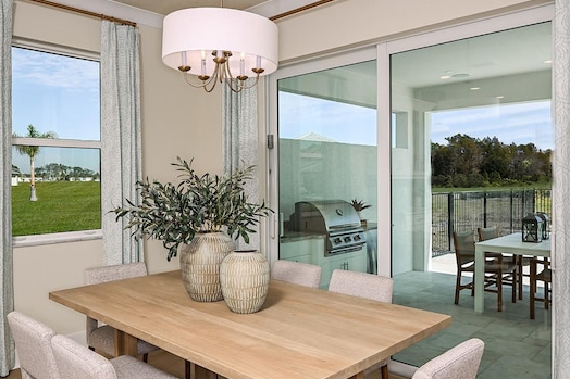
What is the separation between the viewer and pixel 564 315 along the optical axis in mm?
2442

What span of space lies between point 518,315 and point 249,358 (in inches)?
74.0

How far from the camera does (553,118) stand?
2.56 metres

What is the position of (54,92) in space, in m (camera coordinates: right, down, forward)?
(-1.78, -0.75, 3.78)

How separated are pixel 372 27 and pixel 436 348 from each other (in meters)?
2.16

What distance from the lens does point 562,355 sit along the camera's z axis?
2415mm

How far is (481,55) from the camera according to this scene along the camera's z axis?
9.45 ft

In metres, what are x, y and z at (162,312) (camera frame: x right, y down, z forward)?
(-0.55, 0.55, 2.22)

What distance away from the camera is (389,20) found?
3135 mm

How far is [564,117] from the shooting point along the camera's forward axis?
239 cm

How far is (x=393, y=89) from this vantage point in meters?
3.31

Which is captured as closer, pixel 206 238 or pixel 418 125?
pixel 206 238

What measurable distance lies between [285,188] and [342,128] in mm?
739

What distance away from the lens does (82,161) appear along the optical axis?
12.9 ft

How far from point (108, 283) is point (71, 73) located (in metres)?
1.91

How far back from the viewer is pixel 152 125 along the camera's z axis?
4.23 meters

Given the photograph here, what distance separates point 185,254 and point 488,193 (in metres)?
1.80

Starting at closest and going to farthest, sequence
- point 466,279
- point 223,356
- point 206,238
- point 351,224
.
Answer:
point 223,356
point 206,238
point 466,279
point 351,224

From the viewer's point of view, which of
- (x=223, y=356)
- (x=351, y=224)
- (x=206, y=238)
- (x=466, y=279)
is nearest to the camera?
(x=223, y=356)

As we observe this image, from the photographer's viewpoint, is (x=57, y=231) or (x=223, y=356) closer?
(x=223, y=356)

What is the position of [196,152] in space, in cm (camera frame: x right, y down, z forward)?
(-83, -35, 455)

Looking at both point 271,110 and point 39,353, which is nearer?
point 39,353

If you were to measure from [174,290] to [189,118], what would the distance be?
2.25 meters
